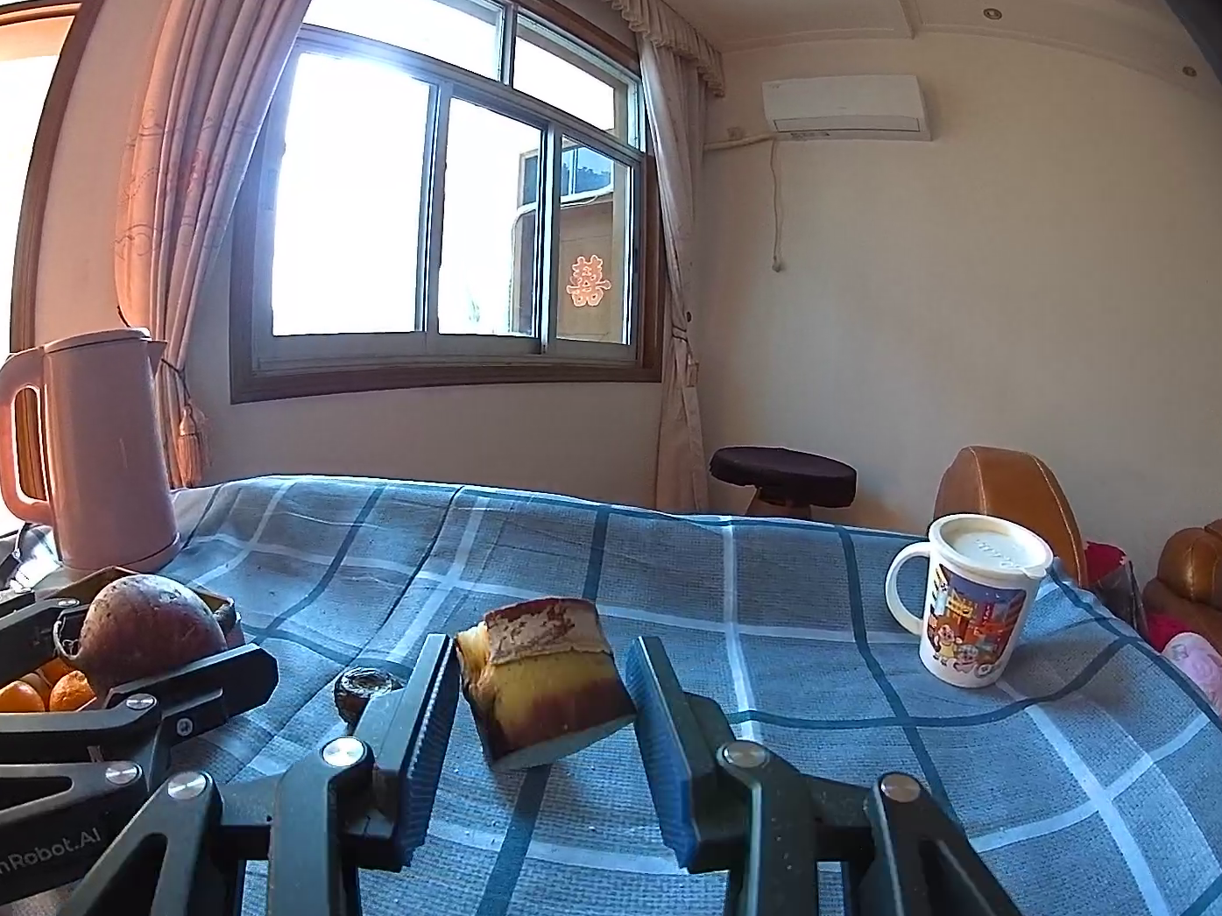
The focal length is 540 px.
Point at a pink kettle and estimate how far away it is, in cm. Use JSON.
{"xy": [95, 460], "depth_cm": 36.0}
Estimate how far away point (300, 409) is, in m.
1.22
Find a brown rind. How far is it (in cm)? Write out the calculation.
Pixel: (547, 683)
Endpoints: (473, 705), (611, 652)
Span in pixels = √((611 − 473)² + (705 − 652)²) = 148 px
True span ≈ 2.9 cm
Distance = focal length × true span / span in pixels = 540 × 2.9 / 148 = 10.6 cm
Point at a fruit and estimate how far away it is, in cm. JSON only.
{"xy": [148, 630], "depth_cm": 11.4}
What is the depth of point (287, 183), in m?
1.09
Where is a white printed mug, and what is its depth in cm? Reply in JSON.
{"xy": [976, 600], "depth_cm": 24.7}
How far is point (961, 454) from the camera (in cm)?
118.7
